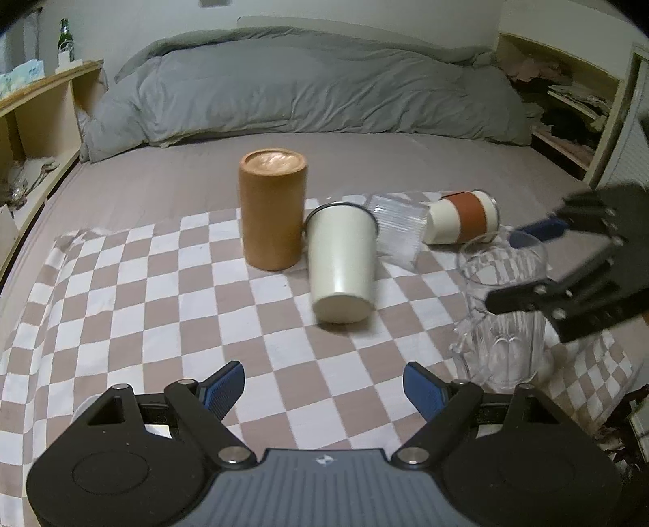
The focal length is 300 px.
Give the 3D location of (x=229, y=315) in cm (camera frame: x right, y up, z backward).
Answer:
(-9.2, -1.9, -28.8)

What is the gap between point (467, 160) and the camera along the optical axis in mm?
862

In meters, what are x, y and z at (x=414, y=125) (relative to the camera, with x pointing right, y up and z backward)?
(0.337, 0.632, -0.957)

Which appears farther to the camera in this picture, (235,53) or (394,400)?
(235,53)

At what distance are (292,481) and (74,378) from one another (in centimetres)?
28.6

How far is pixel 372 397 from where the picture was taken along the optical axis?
24.7 centimetres

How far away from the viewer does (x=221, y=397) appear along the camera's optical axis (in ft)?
0.351

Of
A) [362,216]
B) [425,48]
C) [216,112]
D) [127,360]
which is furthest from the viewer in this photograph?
[425,48]

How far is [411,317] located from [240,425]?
19.8 cm

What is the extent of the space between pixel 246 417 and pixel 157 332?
12.5cm

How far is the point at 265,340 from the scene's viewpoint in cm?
27.4

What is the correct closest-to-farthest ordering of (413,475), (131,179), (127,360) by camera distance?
(413,475)
(127,360)
(131,179)

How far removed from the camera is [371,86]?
880mm

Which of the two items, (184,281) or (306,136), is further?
(306,136)

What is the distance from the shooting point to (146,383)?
0.227 m

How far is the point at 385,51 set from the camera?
0.922 metres

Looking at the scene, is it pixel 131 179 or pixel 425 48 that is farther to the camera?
pixel 425 48

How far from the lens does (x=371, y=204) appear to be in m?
0.337

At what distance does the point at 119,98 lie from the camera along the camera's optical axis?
584 mm

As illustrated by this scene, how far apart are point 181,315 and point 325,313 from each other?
144 mm

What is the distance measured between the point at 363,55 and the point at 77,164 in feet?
3.544

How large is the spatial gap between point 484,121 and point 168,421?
1.430 meters

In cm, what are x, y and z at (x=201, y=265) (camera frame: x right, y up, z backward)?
(-13.9, 3.5, -32.8)
